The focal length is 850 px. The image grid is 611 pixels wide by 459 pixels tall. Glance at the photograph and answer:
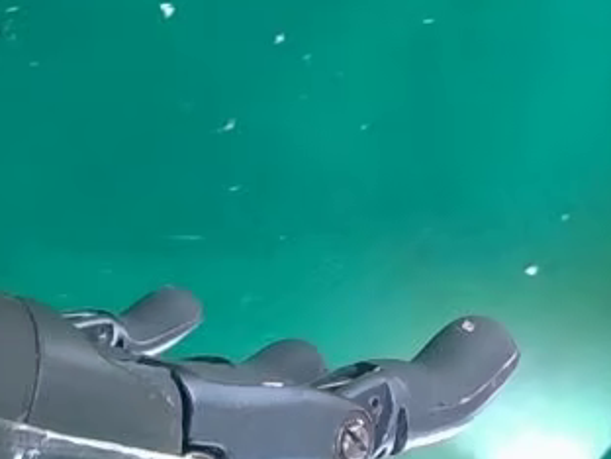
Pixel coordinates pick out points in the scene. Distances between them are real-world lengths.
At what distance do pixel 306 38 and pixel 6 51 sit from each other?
0.077 m

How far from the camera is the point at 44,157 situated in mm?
192

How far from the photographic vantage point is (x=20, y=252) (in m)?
0.198

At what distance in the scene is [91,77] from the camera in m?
0.190

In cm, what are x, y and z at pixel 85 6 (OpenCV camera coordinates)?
(-4.9, -5.0, 18.3)

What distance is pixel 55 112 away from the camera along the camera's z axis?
189 millimetres

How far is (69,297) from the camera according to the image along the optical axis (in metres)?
0.210

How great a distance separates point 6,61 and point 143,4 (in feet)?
0.110

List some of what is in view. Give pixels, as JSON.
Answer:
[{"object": "small screw", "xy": [349, 442]}]

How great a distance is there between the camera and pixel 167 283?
8.81 inches

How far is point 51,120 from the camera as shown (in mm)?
190

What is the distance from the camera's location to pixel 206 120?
21.1cm

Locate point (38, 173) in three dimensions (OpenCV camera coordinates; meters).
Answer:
(-0.061, -0.013, 0.193)
